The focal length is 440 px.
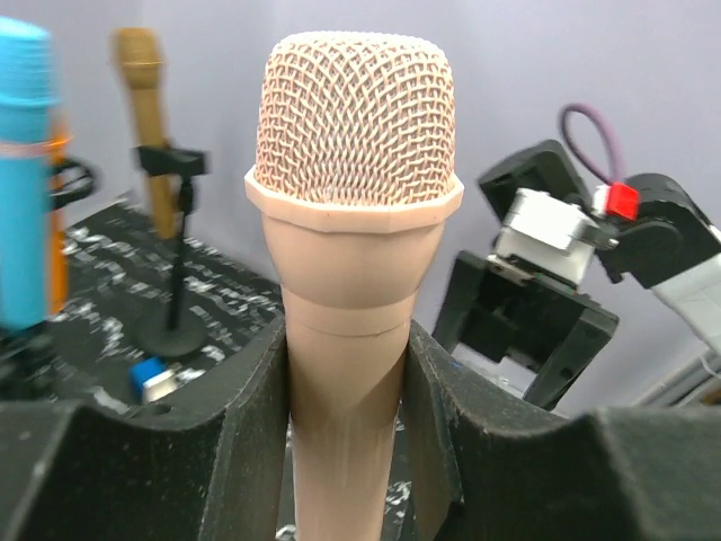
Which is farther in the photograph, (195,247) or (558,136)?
(195,247)

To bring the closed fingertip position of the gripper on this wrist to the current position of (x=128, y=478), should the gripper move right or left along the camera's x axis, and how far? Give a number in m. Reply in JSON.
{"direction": "left", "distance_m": 0.020}

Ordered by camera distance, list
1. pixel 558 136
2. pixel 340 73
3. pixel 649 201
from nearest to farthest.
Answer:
1. pixel 340 73
2. pixel 649 201
3. pixel 558 136

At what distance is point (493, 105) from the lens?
571mm

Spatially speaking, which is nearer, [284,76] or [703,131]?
[284,76]

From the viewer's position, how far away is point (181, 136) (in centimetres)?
78.0

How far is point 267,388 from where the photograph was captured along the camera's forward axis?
0.310ft

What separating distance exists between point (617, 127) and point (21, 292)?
0.633 meters

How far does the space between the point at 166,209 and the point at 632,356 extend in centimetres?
73.3

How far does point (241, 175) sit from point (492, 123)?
1.407 ft

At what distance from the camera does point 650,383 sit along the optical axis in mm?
720

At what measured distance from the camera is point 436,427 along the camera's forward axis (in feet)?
0.260

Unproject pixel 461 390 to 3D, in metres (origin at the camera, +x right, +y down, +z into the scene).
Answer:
(0.021, 0.022, 0.085)

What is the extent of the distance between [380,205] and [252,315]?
2.287ft

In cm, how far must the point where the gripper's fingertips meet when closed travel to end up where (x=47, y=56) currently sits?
24.2

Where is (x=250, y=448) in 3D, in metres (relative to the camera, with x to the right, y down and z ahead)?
(-0.018, 0.031, 0.079)

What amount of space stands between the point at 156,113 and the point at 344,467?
0.471 metres

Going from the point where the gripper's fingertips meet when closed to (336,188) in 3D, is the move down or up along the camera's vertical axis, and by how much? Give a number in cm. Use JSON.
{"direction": "up", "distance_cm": 3.6}

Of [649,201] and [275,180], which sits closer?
[275,180]

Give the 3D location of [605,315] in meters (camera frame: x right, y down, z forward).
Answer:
(0.162, 0.026, 0.279)

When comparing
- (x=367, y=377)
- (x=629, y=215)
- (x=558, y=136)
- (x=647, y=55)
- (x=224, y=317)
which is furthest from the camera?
(x=224, y=317)

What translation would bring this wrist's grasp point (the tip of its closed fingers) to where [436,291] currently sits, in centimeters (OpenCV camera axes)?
(14.8, 1.1, 61.5)

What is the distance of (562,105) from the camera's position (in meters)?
0.544

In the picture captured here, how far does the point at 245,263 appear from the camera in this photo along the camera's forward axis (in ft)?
2.795

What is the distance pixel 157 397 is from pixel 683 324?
754 millimetres

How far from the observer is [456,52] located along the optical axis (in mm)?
556

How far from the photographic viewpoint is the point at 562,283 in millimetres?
297
